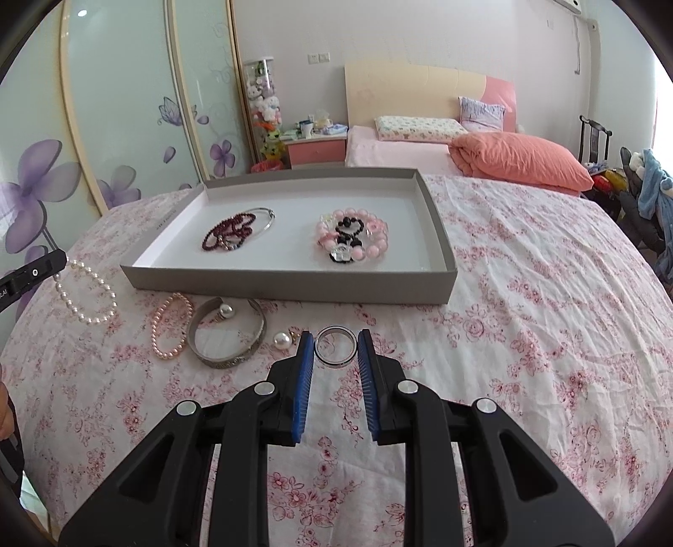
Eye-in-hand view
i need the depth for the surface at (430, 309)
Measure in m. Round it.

0.19

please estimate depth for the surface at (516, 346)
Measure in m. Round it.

0.15

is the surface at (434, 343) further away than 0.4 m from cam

no

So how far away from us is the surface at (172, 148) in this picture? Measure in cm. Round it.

112

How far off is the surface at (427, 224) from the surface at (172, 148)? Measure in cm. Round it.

148

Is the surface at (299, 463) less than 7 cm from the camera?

no

